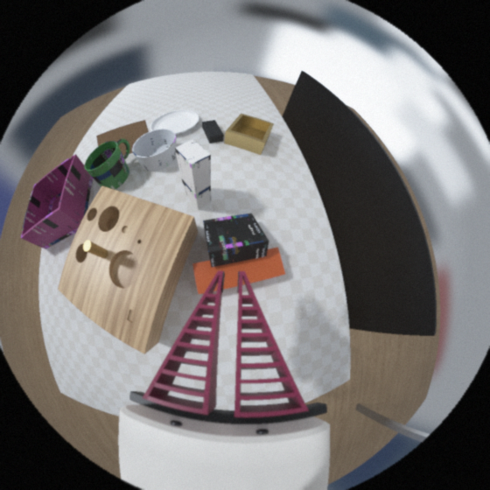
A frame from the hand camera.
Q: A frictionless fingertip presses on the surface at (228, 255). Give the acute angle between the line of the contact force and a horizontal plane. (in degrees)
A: about 32 degrees
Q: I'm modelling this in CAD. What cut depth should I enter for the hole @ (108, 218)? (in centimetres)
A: about 4 cm
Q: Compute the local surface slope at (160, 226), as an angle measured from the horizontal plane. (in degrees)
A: about 0 degrees
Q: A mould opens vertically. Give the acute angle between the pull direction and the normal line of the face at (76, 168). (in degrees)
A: about 89 degrees
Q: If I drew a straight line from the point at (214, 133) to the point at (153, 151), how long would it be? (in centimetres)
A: about 15 cm
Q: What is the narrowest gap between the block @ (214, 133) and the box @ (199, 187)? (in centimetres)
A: about 14 cm
